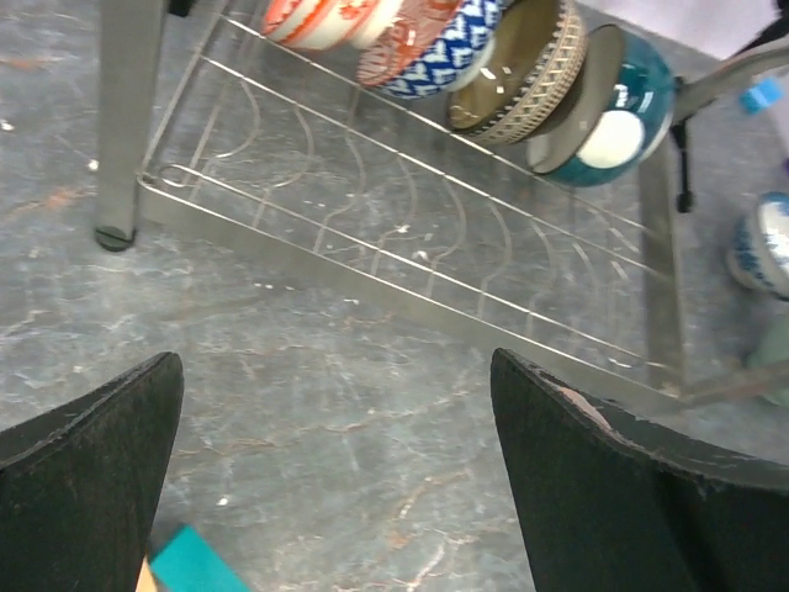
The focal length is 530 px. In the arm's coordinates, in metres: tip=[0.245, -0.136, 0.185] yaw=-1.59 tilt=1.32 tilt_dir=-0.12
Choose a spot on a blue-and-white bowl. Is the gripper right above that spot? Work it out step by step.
Blue-and-white bowl: pixel (425, 58)
Going straight down, the gripper lands at: (221, 450)
Offset right in the picture ~ 0.088 m
Offset up in the picture ~ 0.225 m
Picture right, in the arm's axes = (cos(yaw), sin(yaw)) = (cos(-1.59), sin(-1.59)) = (-0.019, -1.000)
Picture up, in the arm's axes = (-sin(yaw), cos(yaw)) = (1.000, -0.019)
Move = offset right * picture right + offset up * picture up = 0.088 * (-0.019, -1.000) + 0.225 * (1.000, -0.019) = (0.223, -0.092) m
Goal = tip + move = (0.245, -0.136) + (0.223, -0.092) = (0.468, -0.228) m
Distance to move = sqrt(0.223**2 + (-0.092)**2) = 0.241 m
Lined up (within 0.02 m)? 0.241 >= 0.02, so no
